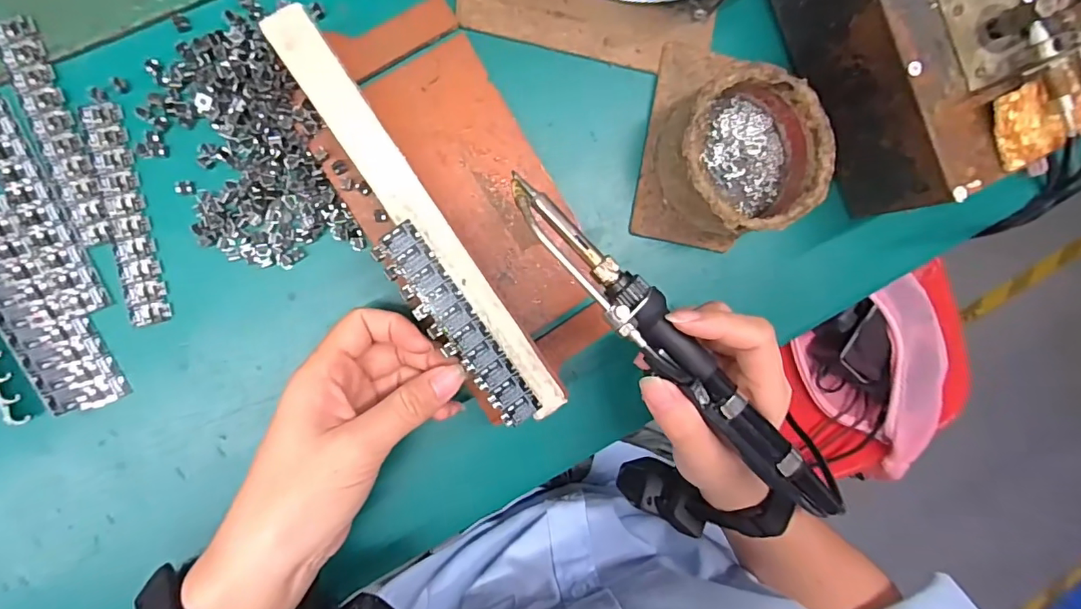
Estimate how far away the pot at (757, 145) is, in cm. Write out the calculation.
Edges: (656, 148), (836, 148)
Actual size ≈ 9.9 cm
Apparent size = 836 − 656 = 180 px
Focal length ≈ 510 px
Depth = focal length × actual size / apparent size = 510 × 9.9 / 180 = 28.1 cm
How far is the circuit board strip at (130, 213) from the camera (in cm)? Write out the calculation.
Edges: (98, 103), (153, 324)
Actual size ≈ 11.2 cm
Apparent size = √((153 − 98)² + (324 − 103)²) = 228 px
Depth = focal length × actual size / apparent size = 510 × 11.2 / 228 = 25.1 cm
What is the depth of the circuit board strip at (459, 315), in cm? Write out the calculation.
Edges: (384, 234), (523, 422)
Actual size ≈ 11.0 cm
Apparent size = √((523 − 384)² + (422 − 234)²) = 234 px
Depth = focal length × actual size / apparent size = 510 × 11.0 / 234 = 24.0 cm
